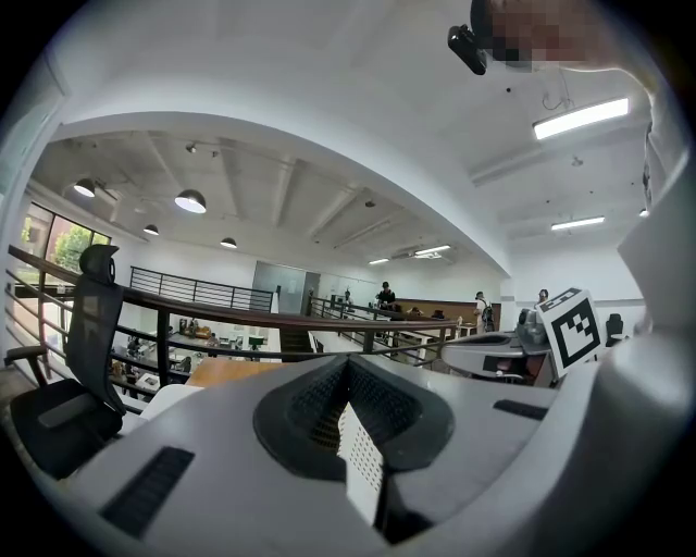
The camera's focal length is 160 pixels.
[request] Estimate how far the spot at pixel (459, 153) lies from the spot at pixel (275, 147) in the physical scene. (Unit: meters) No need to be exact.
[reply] 2.53 meters
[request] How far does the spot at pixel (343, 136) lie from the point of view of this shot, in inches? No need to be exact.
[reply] 35 inches
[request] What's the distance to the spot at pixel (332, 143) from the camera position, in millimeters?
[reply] 835 millimeters
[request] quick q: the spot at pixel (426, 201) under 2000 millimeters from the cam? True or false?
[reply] True
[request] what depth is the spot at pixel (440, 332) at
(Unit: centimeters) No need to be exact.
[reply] 169 centimeters
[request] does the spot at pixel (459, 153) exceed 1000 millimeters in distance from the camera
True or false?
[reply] True
